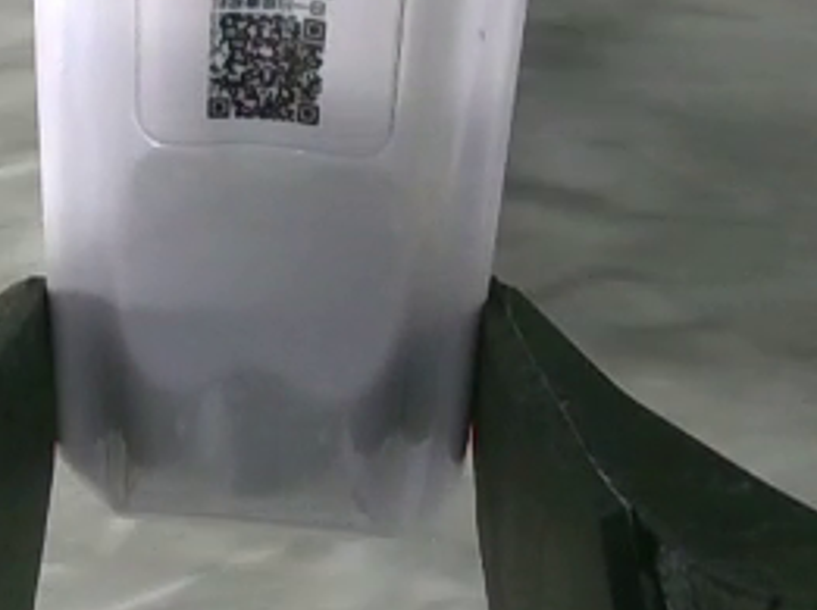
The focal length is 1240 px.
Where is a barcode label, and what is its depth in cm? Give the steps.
Pixel: (267, 61)
Edge pixels: (212, 63), (322, 71)
Size in pixels = sqrt((322 - 212)**2 + (71 - 63)**2) = 110 px
True size ~ 1.1 cm
Depth = focal length * true size / size in pixels = 1240 * 1.1 / 110 = 12.4 cm
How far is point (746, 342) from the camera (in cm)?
17.3
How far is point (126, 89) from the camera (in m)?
0.121
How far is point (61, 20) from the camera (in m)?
0.120
